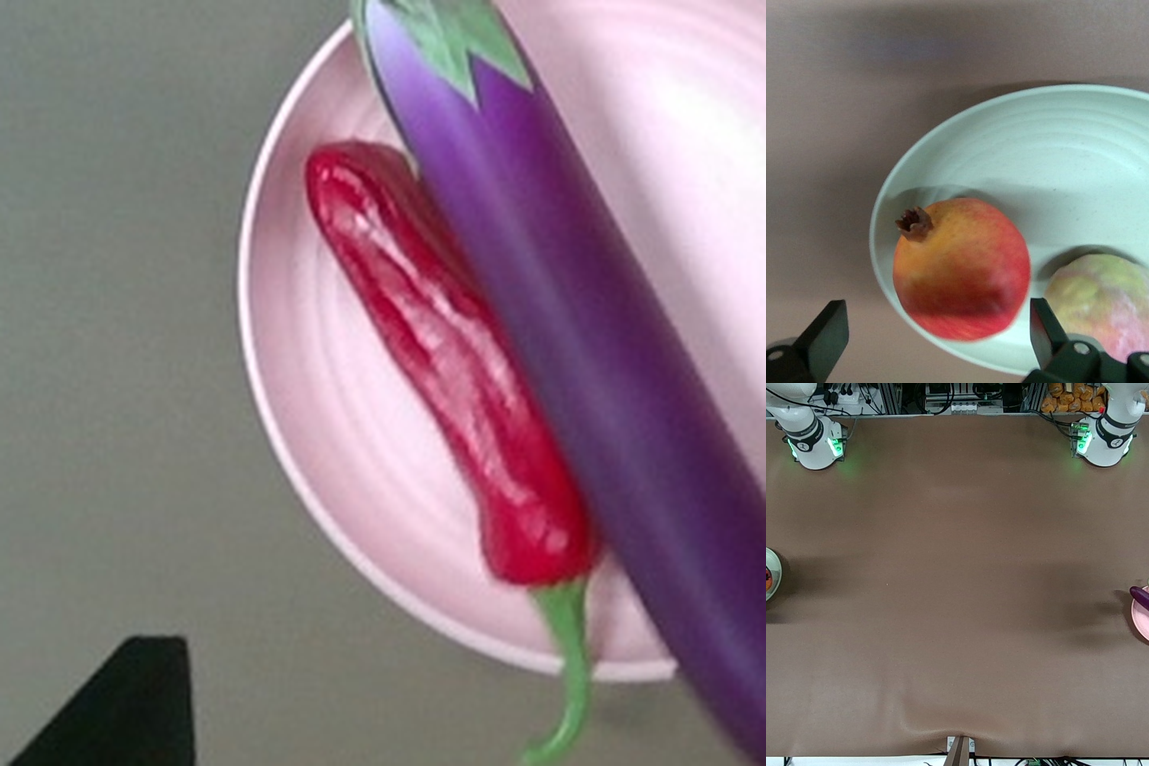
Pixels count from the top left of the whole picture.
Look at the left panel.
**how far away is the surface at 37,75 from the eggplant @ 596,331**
Straight line: 21.8 cm.

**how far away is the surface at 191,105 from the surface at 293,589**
Straight line: 15.5 cm.

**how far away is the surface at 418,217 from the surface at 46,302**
Straight line: 15.3 cm.

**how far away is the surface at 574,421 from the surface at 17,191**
Straight line: 21.9 cm.

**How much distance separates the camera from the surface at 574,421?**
Around 29.9 cm.

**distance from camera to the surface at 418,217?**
The depth is 33.5 cm.

